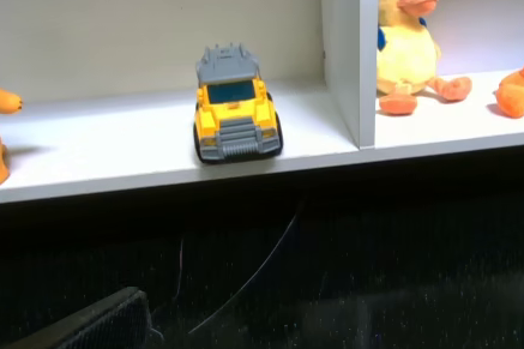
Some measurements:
If you pan a magnifier upward starting at the photo's bottom edge, which of the yellow plush duck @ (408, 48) or the yellow toy truck does it pass over first?
(1) the yellow toy truck
(2) the yellow plush duck
Answer:
1
If a person described the yellow plush duck as being to the left of the yellow toy truck here, did they make an error?
(1) yes
(2) no
Answer:
1
Suppose the photo is turned upside down. Does the yellow toy truck end up nearer the top than the yellow plush duck?
(1) yes
(2) no
Answer:
1
Sweeping a vertical line from the image's left edge toward its right, would it reach the yellow plush duck before the yellow toy truck?
(1) no
(2) yes
Answer:
1
